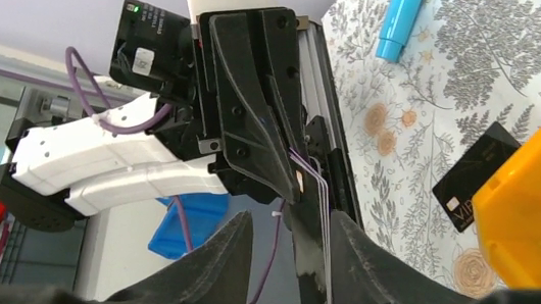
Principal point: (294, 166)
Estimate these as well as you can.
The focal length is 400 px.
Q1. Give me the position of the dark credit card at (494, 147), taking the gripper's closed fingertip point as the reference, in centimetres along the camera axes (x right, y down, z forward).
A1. 16.7, -3.5, 17.9

